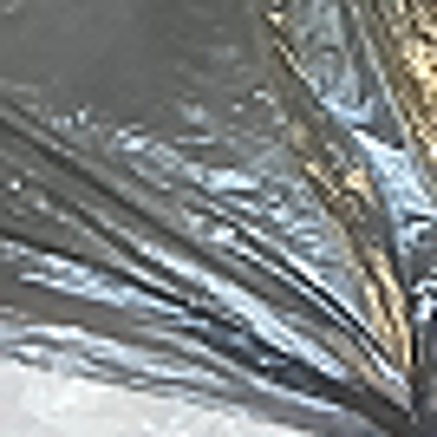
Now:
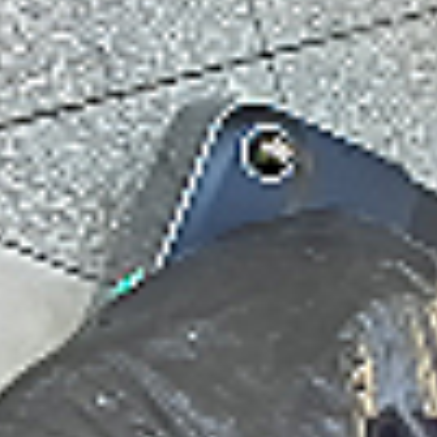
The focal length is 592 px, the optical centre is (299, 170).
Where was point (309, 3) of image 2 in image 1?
out of view
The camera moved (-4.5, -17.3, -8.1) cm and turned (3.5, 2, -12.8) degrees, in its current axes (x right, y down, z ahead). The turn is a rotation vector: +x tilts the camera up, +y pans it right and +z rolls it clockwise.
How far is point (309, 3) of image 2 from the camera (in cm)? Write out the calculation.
Match in image 1: out of view, so can't triangulate
Estimated depth ~ 91.7 cm
